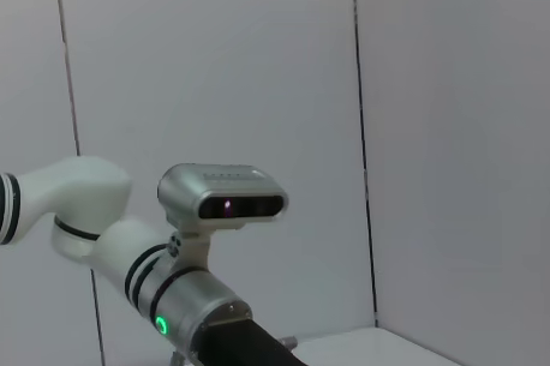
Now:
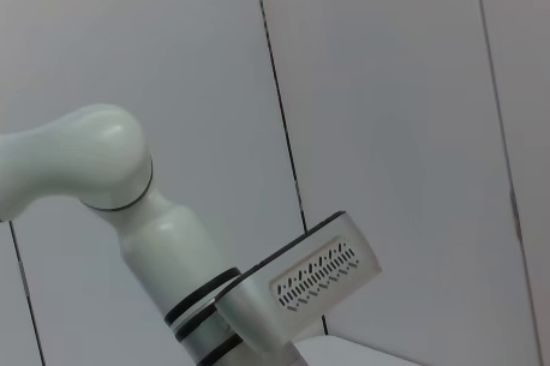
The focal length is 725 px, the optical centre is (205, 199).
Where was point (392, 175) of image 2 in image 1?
[469, 178]
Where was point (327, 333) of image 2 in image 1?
[377, 325]
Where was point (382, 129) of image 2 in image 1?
[465, 130]
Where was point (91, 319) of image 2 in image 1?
hidden
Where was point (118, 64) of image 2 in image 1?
[202, 36]
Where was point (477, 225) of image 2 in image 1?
out of view
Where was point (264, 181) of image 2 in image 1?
[333, 168]
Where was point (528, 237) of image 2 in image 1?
out of view
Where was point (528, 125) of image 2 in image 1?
out of view
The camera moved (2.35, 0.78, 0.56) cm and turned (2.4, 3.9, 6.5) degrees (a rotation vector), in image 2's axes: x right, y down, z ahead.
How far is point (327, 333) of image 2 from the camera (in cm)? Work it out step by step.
In image 1: (377, 325)
Lens distortion: small
Without the rotation = (377, 325) rotated by (-2.4, -3.9, -6.5) degrees = (342, 337)
Parallax in x = 342 - 327 = 15 px
Pixels from centre = 342 - 205 = 137 px
Depth = (focal length · move right - pixels from centre · move ahead) / parallax = (725 · 2.35 - 137 · 0.56) / 15 = (1703.75 - 76.72) / 15 = 1627.03 / 15 = 108.5 cm
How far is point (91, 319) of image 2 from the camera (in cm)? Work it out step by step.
In image 1: hidden, so can't triangulate
Depth ≈ 94.7 cm
